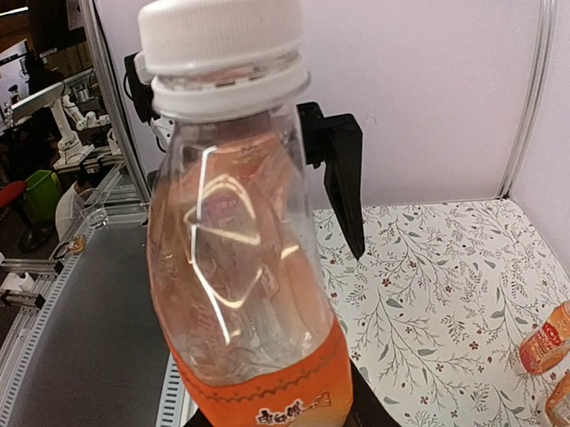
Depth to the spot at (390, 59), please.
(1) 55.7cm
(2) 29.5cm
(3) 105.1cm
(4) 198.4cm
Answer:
1
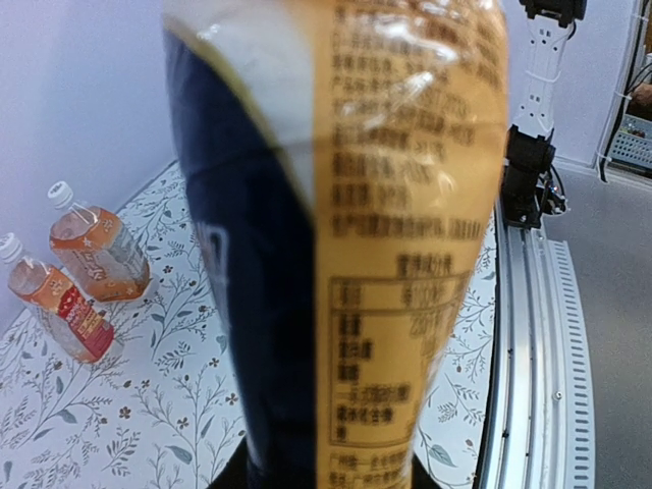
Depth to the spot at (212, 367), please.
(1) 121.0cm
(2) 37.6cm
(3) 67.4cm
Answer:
2
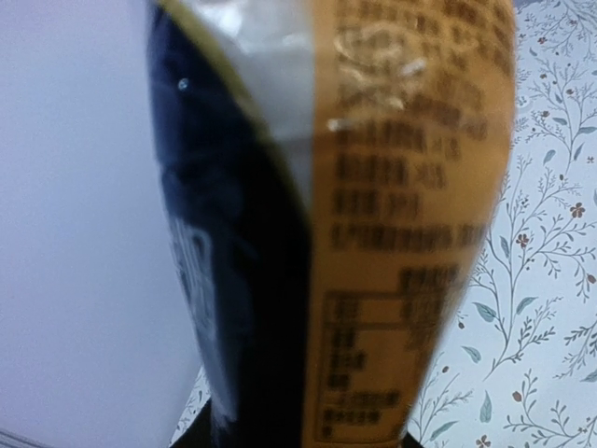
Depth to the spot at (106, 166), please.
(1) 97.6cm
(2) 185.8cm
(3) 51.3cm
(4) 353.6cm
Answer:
3
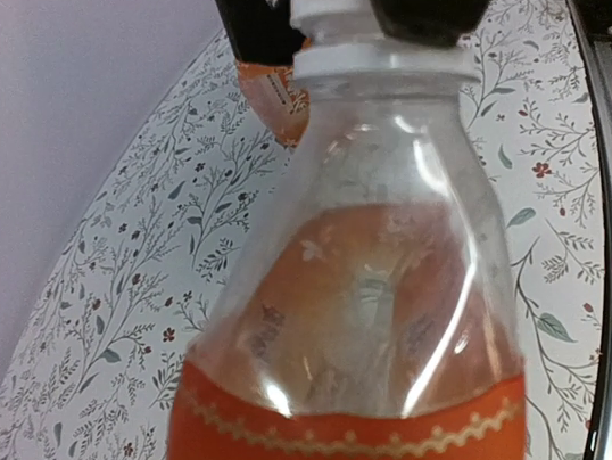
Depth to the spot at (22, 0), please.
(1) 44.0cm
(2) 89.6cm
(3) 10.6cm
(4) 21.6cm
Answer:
1
